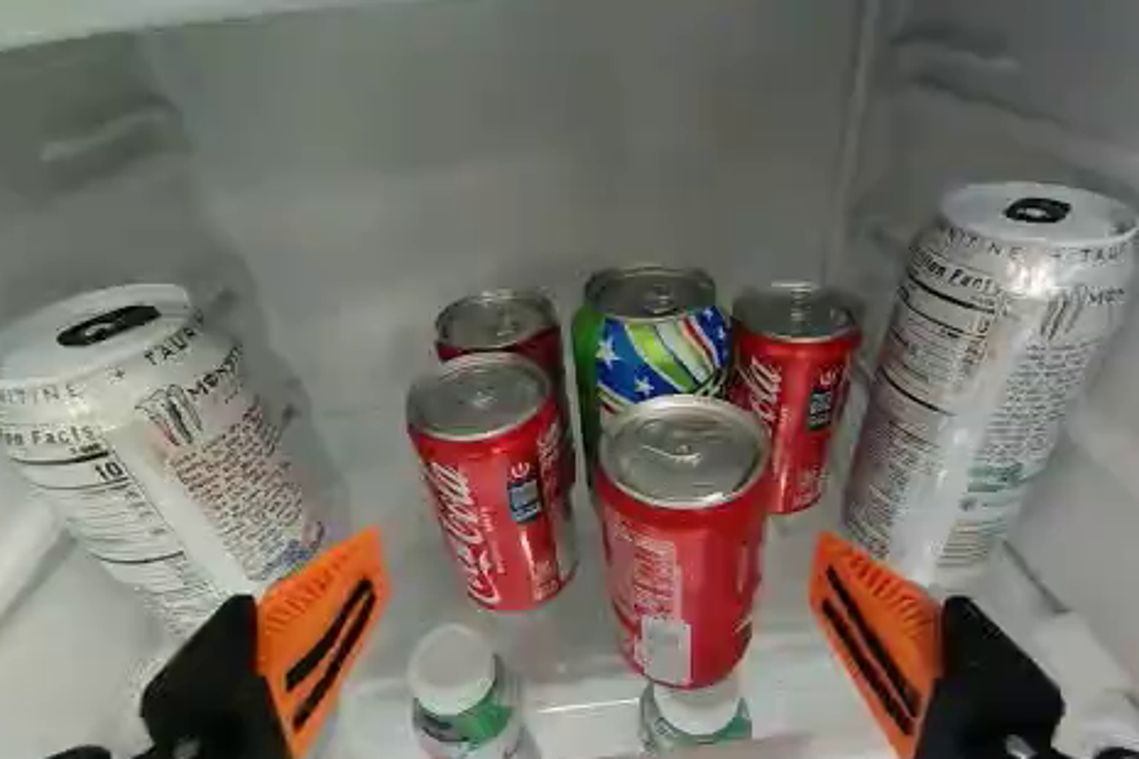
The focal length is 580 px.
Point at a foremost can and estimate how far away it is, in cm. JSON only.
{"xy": [687, 561], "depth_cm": 18.1}
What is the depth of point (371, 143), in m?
0.33
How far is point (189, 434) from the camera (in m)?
0.16
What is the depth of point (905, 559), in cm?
24.9
